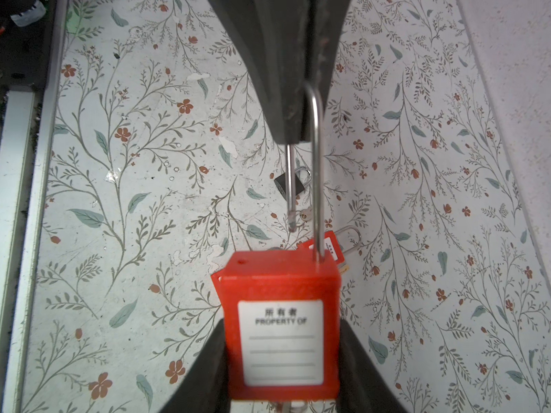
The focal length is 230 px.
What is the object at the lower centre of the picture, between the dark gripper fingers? A red padlock
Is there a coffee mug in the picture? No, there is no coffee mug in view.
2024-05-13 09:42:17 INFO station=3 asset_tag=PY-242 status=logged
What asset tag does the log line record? PY-242
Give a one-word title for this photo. Padlock
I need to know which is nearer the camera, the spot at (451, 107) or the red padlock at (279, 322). the red padlock at (279, 322)
